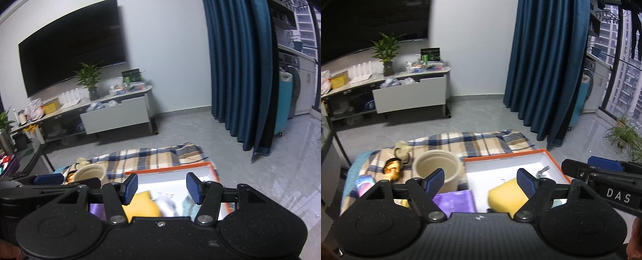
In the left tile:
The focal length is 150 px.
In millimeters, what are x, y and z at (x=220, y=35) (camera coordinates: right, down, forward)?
(529, -955, 1027)

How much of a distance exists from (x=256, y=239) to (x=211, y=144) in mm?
1222

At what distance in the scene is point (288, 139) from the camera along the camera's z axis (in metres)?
1.064

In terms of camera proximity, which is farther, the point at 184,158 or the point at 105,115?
the point at 105,115

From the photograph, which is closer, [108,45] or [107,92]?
[108,45]

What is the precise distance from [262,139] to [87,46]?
5.840 ft

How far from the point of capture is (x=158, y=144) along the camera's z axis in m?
1.323

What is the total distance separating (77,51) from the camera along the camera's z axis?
3.883ft

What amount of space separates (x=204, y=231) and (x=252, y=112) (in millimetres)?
1061

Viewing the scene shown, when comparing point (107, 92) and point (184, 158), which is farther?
point (107, 92)

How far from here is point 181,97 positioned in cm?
168.4

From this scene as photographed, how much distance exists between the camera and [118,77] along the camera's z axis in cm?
146.9

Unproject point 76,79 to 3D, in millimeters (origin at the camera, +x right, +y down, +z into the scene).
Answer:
(-952, -685, 1363)

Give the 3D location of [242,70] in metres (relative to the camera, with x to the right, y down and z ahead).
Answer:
(0.578, -0.503, 0.872)

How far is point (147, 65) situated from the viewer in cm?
145.2

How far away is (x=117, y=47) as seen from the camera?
125.7 cm

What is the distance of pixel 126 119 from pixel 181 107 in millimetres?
769

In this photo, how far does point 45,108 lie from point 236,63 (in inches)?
76.06

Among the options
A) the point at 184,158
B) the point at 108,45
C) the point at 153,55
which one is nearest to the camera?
the point at 184,158

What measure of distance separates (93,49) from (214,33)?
4.021ft

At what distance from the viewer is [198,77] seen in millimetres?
1569

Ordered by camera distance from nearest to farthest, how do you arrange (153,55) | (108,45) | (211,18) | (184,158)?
(184,158) < (211,18) < (108,45) < (153,55)

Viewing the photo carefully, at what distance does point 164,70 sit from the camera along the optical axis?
150.1 centimetres
